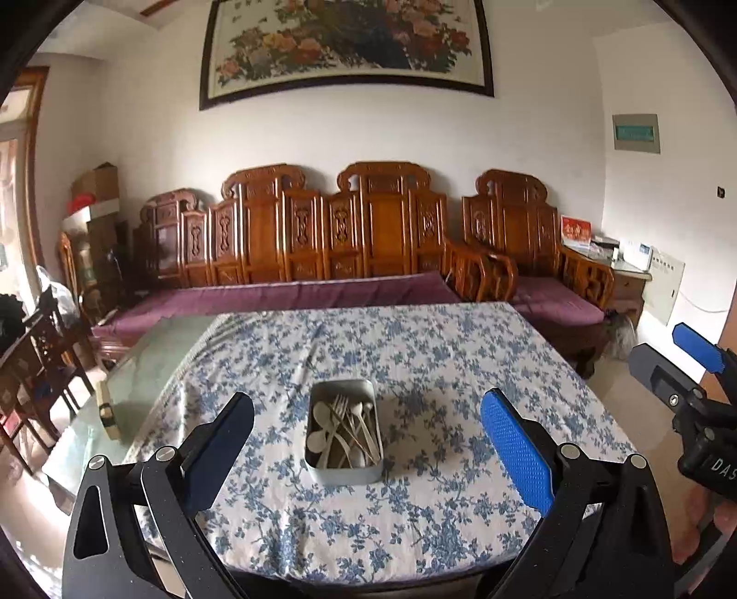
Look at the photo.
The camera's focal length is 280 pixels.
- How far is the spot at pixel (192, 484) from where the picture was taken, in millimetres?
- The camera is 61 millimetres from the spot at pixel (192, 484).
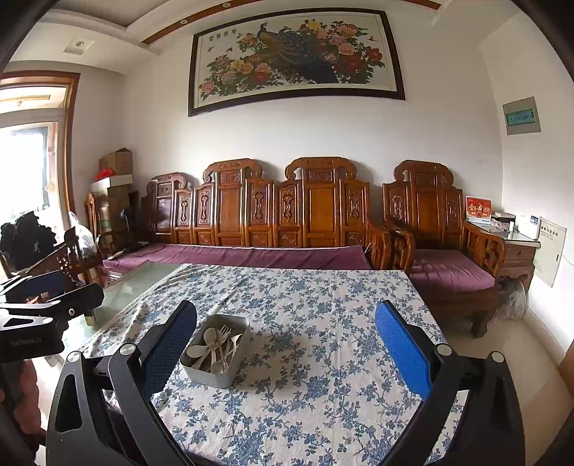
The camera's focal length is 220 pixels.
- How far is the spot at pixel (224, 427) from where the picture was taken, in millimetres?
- The camera is 292 millimetres from the spot at pixel (224, 427).
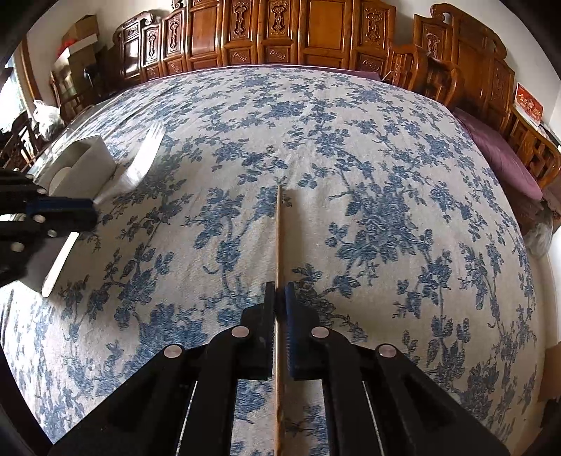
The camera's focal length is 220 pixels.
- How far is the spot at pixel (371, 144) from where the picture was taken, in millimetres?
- The camera is 218 millimetres from the spot at pixel (371, 144).
